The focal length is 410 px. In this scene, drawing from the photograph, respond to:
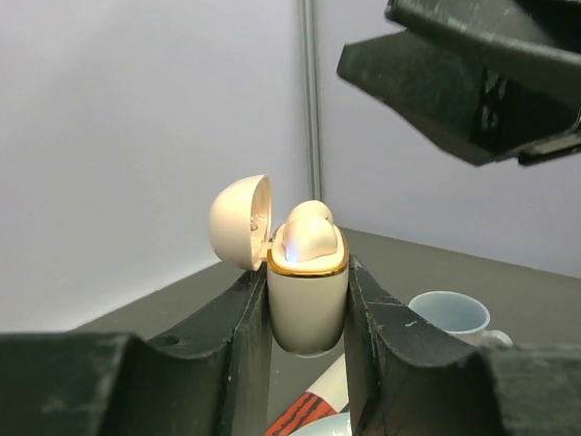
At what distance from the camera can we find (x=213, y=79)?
2.629 feet

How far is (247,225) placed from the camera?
4.57 inches

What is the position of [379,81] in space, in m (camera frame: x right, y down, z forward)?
(0.035, -0.053, 0.155)

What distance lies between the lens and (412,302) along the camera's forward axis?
47.1cm

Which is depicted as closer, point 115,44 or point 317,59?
point 115,44

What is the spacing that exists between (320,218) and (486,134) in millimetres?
95

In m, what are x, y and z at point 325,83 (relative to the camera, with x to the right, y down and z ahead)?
(0.086, -0.328, 0.979)

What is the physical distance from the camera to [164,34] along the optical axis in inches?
27.87

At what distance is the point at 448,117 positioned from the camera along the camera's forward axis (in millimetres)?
162

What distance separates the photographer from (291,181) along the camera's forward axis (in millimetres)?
1026

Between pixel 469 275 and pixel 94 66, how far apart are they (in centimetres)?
71.5

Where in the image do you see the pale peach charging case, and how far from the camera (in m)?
(307, 300), 0.114 m

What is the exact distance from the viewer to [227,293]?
10.7 centimetres

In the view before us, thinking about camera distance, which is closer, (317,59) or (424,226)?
(424,226)

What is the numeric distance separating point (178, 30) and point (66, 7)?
18.6 cm

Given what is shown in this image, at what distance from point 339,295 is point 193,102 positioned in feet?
2.399

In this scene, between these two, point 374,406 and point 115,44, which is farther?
point 115,44

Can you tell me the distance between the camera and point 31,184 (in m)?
0.597
